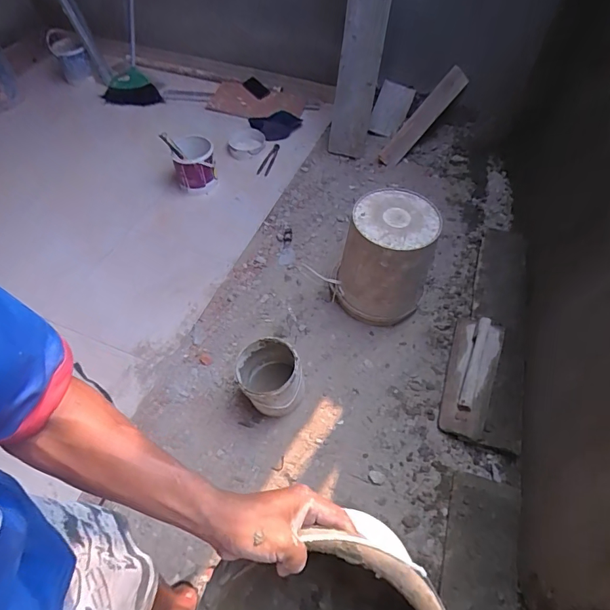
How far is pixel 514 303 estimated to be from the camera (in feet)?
4.437

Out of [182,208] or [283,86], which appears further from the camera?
[283,86]

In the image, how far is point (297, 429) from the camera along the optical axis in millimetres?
1270

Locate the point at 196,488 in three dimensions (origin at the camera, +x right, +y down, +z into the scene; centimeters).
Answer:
(-9.6, 16.2, 38.8)

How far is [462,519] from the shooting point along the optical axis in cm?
110.6

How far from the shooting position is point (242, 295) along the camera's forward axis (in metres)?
1.555

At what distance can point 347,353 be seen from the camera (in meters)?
1.383

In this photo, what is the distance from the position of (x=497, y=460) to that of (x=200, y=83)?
2.003 m

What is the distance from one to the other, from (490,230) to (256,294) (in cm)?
88.2

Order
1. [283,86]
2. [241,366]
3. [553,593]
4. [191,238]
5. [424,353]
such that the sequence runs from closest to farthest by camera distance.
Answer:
[553,593], [241,366], [424,353], [191,238], [283,86]

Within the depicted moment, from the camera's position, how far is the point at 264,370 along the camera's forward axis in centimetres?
137.2

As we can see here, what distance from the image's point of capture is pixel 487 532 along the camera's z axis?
1.075 meters

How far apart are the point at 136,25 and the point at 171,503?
2506 millimetres

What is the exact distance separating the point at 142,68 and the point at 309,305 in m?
1.676

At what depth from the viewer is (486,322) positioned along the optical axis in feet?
4.467

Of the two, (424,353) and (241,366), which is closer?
(241,366)

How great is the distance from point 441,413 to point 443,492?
211 mm

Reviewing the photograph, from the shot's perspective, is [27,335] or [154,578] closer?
[27,335]

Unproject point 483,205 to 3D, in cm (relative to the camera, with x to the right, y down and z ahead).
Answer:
(69.0, -38.3, 169.0)

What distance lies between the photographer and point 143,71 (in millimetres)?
2237

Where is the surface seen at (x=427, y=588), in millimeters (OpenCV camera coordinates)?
(104, 241, 372)

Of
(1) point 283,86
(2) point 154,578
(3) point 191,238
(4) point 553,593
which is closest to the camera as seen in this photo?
(2) point 154,578

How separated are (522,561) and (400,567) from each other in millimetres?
861
